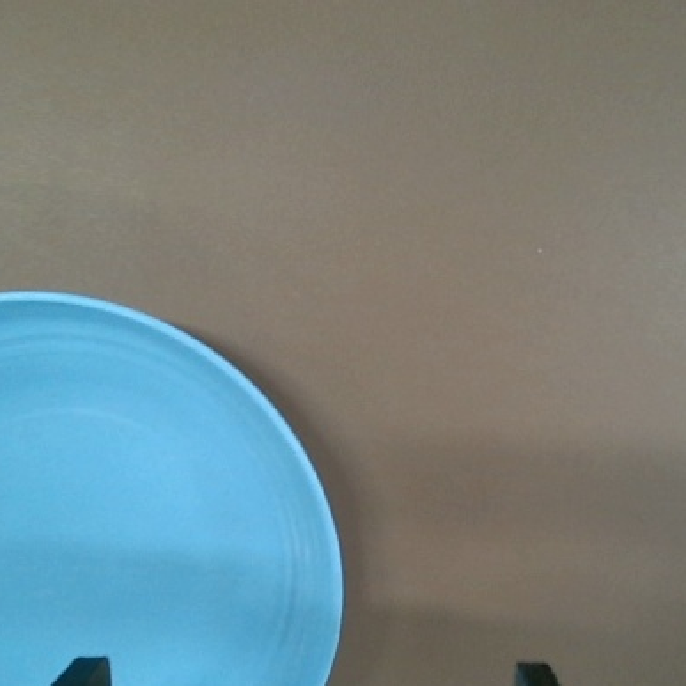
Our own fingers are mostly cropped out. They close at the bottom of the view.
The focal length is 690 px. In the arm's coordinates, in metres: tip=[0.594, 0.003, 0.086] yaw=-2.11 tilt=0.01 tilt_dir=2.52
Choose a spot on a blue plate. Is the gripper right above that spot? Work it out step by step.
Blue plate: pixel (38, 479)
Spot straight below the gripper: (331, 575)
Gap right in the image ~ -0.103 m
Gap up in the image ~ 0.033 m
Image right, in the arm's axes = (cos(yaw), sin(yaw)) = (cos(-2.11), sin(-2.11)) = (-0.513, -0.858)
Image up, in the arm's axes = (-sin(yaw), cos(yaw)) = (0.858, -0.513)
Move = gap right * image right + gap up * image up = -0.103 * (-0.513, -0.858) + 0.033 * (0.858, -0.513) = (0.081, 0.071) m
New position = tip + move = (0.594, 0.003) + (0.081, 0.071) = (0.675, 0.074) m
Distance to move = sqrt(0.081**2 + 0.071**2) = 0.108 m
Lined up (within 0.02 m)? 0.108 >= 0.02, so no
